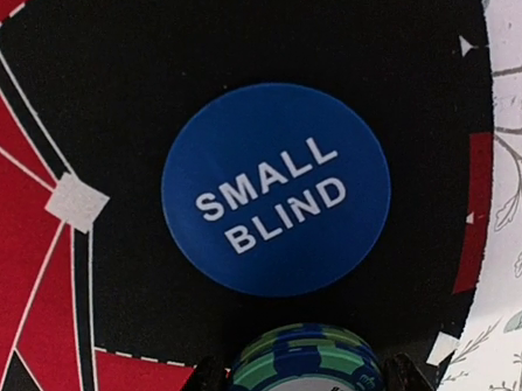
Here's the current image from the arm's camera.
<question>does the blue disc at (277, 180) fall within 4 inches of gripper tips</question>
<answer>yep</answer>
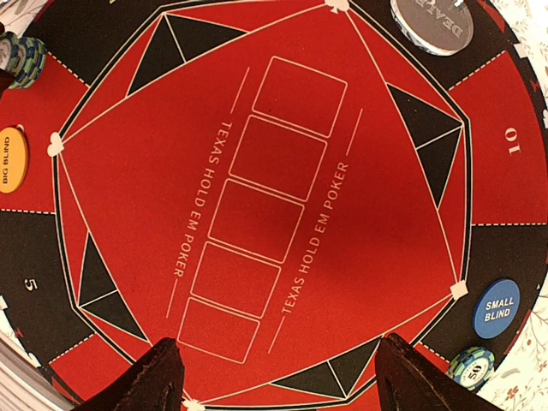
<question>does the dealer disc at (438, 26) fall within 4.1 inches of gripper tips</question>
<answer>nope</answer>
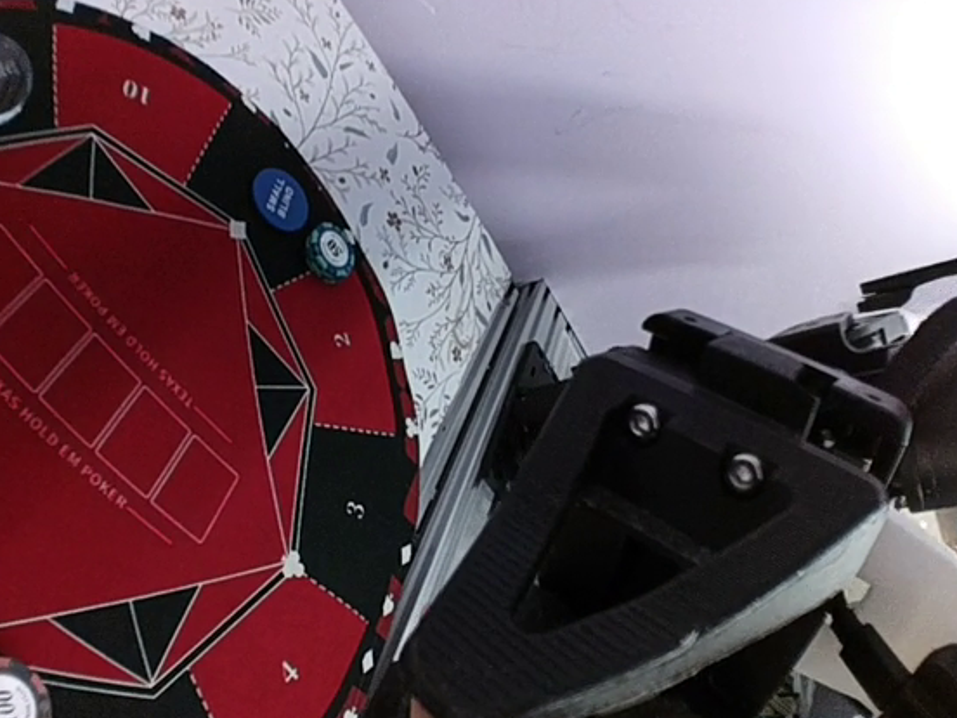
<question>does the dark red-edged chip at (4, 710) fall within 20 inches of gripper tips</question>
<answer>yep</answer>
